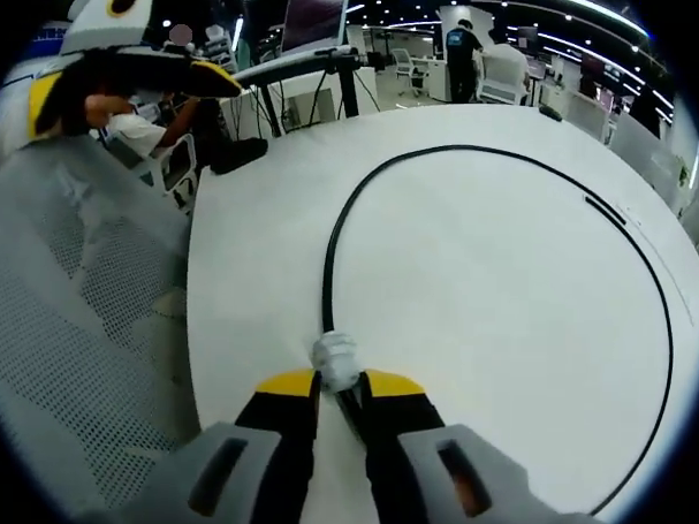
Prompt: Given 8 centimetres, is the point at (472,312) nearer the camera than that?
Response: no

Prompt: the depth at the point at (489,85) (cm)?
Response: ~166.8 centimetres

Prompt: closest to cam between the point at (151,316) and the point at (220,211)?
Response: the point at (151,316)

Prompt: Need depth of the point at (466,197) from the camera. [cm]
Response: ~21.7 centimetres

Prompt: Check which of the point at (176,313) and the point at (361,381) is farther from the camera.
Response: the point at (176,313)

